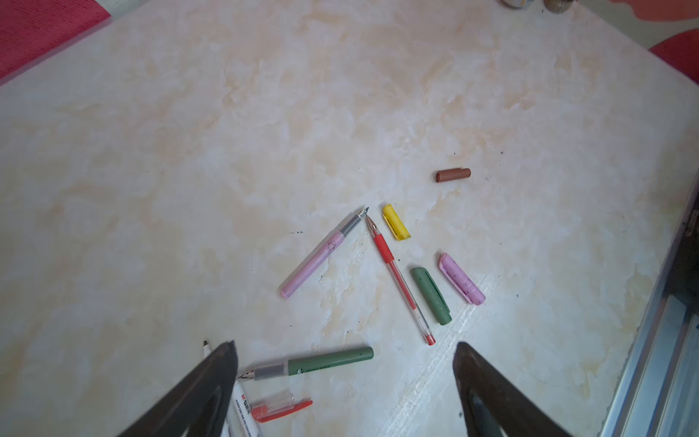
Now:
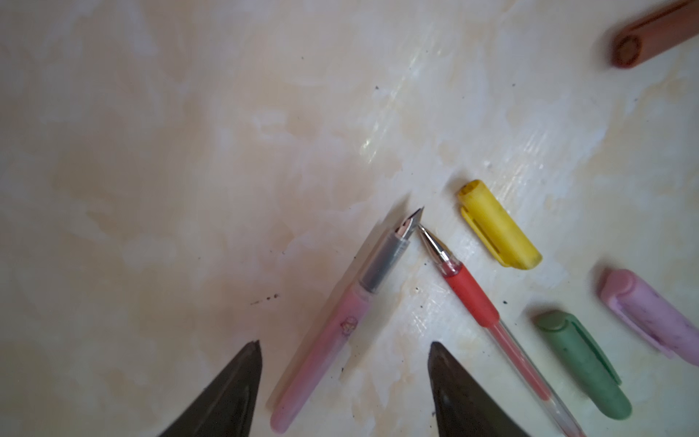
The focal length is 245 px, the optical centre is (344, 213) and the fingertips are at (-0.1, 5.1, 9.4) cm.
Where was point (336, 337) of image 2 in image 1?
[325, 249]
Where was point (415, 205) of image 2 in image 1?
[366, 207]
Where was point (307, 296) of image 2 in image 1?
[315, 235]
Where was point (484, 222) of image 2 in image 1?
[390, 218]
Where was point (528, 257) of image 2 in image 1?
[405, 234]
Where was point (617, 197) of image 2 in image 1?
[442, 226]
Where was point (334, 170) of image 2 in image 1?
[338, 189]
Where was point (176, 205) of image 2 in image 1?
[273, 186]
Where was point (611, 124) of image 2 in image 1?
[438, 200]
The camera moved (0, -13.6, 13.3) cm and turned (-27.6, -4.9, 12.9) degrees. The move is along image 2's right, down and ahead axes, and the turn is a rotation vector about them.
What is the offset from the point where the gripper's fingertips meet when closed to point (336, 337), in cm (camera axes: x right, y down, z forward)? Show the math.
In image 1: (325, 249)
Lens distortion: small
With the camera's turn undone = (325, 249) rotated by (27.6, 4.9, -12.9) degrees = (341, 130)
Shift in y = 130 - 337 = -207 px
Pixels from centre = 130 - 213 = -83 px
Depth = (focal length * move down - pixels from centre * move ahead) / shift = (245 * (-13.6) - (-83) * 13.3) / (-207) = (-3332 - (-1103.9)) / (-207) = -2228.1 / (-207) = 10.8 cm
Right of the camera ~ -0.3 cm
Down from the camera ~ 5.1 cm
Offset = (right, down, depth) - fingertips = (-0.3, 5.1, 10.8) - (-0.1, 5.1, 9.4) = (-0.2, 0.0, 1.4) cm
Between the fingers? maybe
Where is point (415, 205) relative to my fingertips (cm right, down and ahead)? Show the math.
In image 1: (366, 207)
Lens distortion: small
With the camera's turn undone = (366, 207) rotated by (27.6, 4.9, -12.9) degrees = (375, 69)
Shift in y = 69 - 205 = -136 px
Pixels from centre = 69 - 213 = -144 px
Depth = (focal length * move down - pixels from centre * move ahead) / shift = (245 * (-13.6) - (-144) * 13.3) / (-136) = (-3332 - (-1915.2)) / (-136) = -1416.8 / (-136) = 10.4 cm
Right of the camera = (x - centre x) * depth / focal length = (415 - 344) * 10.4 / 245 = 3.0 cm
Down from the camera = (y - centre y) * depth / focal length = (205 - 213) * 10.4 / 245 = -0.3 cm
Offset = (right, down, depth) - fingertips = (3.0, -0.3, 10.4) - (-0.1, 5.1, 9.4) = (3.1, -5.4, 1.0) cm
Between the fingers? no
